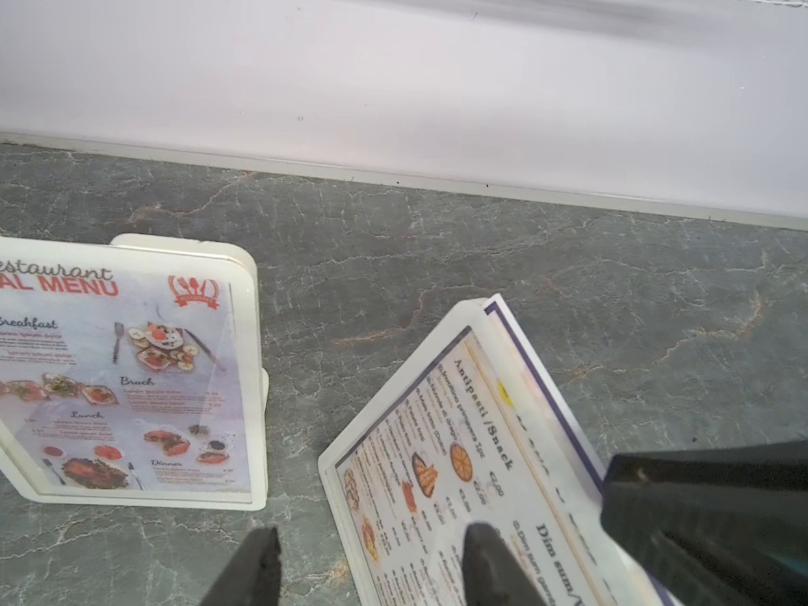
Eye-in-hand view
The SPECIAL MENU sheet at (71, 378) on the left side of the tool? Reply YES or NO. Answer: YES.
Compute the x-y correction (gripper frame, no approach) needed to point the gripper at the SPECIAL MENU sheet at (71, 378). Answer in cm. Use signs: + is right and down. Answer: -15.0, 4.7
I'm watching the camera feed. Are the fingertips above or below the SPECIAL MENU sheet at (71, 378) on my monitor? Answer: Below.
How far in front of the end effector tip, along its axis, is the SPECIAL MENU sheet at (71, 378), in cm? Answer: 12.4
